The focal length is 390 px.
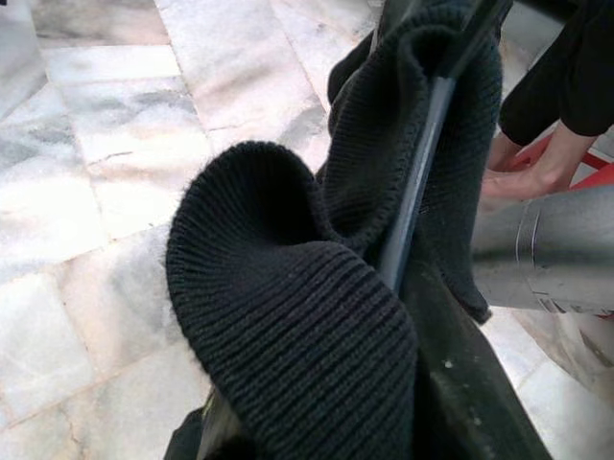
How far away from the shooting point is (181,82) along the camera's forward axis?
999mm

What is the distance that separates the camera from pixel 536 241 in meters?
0.30

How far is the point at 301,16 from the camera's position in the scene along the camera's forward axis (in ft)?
3.87

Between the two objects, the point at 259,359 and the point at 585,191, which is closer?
the point at 259,359

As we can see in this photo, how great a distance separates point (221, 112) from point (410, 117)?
984mm

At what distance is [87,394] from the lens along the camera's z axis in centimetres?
70.2

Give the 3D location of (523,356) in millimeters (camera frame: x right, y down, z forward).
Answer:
(479, 290, 889)

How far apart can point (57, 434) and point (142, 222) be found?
0.41 m

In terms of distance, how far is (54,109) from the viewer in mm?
906

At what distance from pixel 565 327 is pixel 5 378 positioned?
117.4cm

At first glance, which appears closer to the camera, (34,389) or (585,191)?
(585,191)

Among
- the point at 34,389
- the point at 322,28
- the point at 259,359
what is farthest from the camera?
the point at 322,28

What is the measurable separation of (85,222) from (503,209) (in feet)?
2.63

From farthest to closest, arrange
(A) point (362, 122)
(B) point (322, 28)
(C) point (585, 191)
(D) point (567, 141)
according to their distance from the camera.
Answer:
(B) point (322, 28) > (D) point (567, 141) > (C) point (585, 191) > (A) point (362, 122)

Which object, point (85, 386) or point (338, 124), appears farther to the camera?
point (85, 386)

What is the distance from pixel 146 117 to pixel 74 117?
6.25 inches

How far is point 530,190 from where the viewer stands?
0.87 metres

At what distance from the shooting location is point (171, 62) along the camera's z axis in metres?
1.02

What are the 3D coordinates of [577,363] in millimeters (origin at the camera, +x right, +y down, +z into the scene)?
(611, 312, 905)

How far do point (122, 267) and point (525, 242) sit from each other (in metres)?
0.74

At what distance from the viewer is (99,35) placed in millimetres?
1011

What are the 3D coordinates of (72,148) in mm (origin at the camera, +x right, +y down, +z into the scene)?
(-543, -183, 877)

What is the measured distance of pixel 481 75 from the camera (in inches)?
3.02
